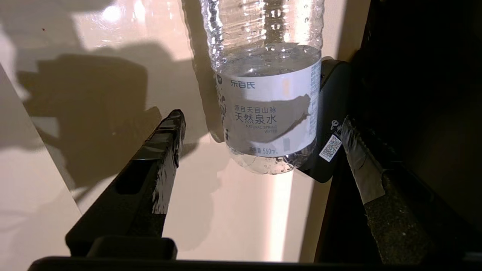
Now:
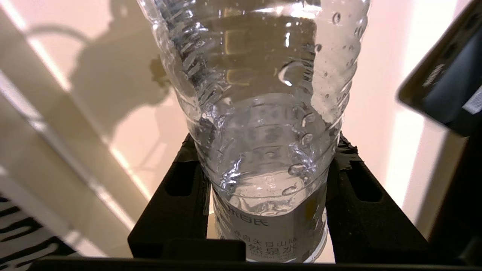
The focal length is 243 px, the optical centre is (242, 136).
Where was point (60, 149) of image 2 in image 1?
out of view
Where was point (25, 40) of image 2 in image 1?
out of view
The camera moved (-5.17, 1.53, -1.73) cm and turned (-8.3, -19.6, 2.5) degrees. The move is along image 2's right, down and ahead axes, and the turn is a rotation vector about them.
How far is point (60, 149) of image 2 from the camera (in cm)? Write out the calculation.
Same point in image 1: out of view, so can't triangulate
Depth ≈ 26.9 cm
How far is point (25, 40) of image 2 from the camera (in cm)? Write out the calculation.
Same point in image 1: out of view, so can't triangulate
Depth ≈ 23.8 cm
